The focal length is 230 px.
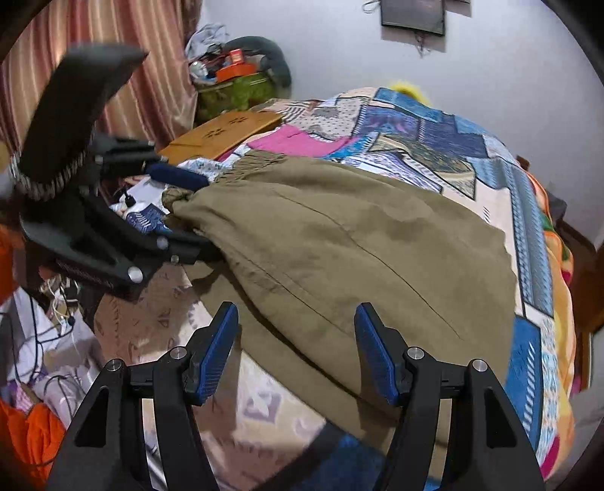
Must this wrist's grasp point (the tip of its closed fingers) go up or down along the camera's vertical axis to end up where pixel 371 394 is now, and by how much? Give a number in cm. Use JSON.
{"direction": "down", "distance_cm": 3.8}

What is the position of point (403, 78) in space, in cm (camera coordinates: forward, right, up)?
(107.9, 69.8, 110.4)

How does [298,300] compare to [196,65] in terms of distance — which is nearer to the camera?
[298,300]

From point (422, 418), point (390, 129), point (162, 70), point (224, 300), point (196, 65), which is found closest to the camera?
point (422, 418)

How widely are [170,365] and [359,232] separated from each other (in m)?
0.142

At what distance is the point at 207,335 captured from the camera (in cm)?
8.6

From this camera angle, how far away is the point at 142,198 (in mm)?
671

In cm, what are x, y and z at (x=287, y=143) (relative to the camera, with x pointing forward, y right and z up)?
(55.8, -2.2, 27.4)

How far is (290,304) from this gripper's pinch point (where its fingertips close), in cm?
0.7

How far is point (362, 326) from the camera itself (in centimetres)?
10.0

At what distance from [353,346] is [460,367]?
5.9 centimetres

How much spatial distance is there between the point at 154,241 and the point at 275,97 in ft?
6.327

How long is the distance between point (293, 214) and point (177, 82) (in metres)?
1.918

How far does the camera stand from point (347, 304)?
0.416 feet

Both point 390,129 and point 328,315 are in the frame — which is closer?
point 328,315

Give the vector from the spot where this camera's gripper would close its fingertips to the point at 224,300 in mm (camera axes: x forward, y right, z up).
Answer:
(15, -47, 4)

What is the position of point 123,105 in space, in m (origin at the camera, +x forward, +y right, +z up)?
(1.010, -1.157, 0.974)

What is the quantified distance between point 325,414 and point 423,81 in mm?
1677

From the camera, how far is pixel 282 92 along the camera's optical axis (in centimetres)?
157.0

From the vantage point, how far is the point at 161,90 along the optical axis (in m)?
1.199

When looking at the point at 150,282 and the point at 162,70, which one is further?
the point at 162,70

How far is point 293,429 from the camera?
0.321 ft

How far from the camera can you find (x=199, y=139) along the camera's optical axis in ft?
2.395

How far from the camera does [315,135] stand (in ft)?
2.024

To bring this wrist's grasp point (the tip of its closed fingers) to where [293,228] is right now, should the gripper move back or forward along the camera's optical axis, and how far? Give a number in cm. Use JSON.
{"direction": "forward", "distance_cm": 2.3}

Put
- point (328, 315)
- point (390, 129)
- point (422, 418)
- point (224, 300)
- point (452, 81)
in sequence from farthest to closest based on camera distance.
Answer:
point (452, 81)
point (390, 129)
point (224, 300)
point (328, 315)
point (422, 418)

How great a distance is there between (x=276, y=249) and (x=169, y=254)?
0.212 ft
